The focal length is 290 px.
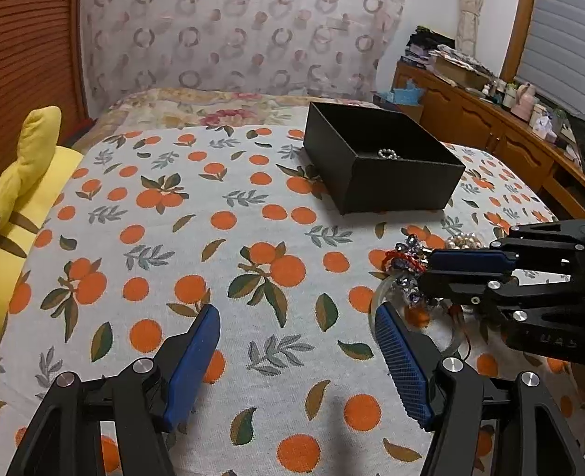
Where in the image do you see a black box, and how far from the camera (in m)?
(379, 169), 0.219 m

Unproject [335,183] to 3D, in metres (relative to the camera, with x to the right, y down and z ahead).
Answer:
(0.038, -0.048, 0.250)

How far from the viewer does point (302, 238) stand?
0.22 metres

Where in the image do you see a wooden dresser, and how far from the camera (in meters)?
(463, 113), 1.418 meters

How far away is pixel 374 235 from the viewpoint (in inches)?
9.19

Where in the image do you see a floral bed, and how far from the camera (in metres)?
(215, 104), 1.173 metres

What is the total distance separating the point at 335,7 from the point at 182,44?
3.612 feet

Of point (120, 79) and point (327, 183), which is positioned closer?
point (327, 183)

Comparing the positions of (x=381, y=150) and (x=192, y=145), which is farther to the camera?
(x=381, y=150)

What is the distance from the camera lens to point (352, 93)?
2.05 meters

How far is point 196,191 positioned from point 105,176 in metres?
0.11

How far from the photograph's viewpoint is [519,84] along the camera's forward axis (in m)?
1.31

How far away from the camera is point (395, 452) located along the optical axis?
11.3 centimetres

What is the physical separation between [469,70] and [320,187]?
179.0 cm

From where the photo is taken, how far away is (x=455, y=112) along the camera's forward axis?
1.48 meters

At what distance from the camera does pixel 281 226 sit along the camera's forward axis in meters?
0.23

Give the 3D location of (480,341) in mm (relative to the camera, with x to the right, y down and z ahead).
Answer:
(136, 76, 167)

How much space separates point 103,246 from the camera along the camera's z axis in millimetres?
185

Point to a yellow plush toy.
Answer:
[14,216]

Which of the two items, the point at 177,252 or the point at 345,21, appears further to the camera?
the point at 345,21

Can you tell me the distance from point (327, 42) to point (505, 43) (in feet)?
4.40
